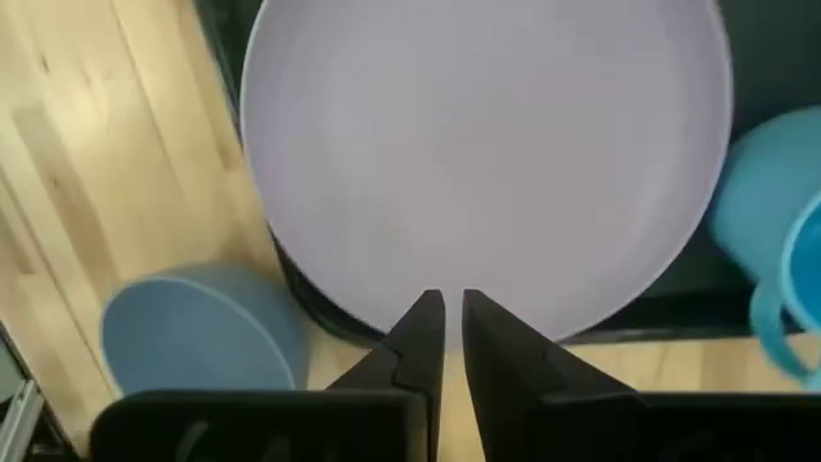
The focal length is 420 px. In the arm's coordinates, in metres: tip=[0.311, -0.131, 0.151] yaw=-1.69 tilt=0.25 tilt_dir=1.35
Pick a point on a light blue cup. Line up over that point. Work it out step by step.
Light blue cup: pixel (765, 211)
Spot straight below the gripper: (494, 179)
Gap right in the image ≈ 0.118 m
Gap up in the image ≈ 0.005 m, after correcting for the viewing angle (in raw pixels, the point is below the landing spot)
Image right, in the arm's axes = (cos(yaw), sin(yaw)) = (cos(-1.69), sin(-1.69)) = (-0.119, -0.993)
Image up, in the arm's axes = (-sin(yaw), cos(yaw)) = (0.993, -0.119)
Move = gap right × image right + gap up × image up = 0.118 × (-0.119, -0.993) + 0.005 × (0.993, -0.119) = (-0.009, -0.118) m
Target = tip + move = (0.311, -0.131) + (-0.009, -0.118) = (0.302, -0.249) m
Length of the move = √((-0.009)² + (-0.118)²) = 0.118 m
Lined up before moving (within 0.02 m)? 0.118 ≥ 0.02, so no
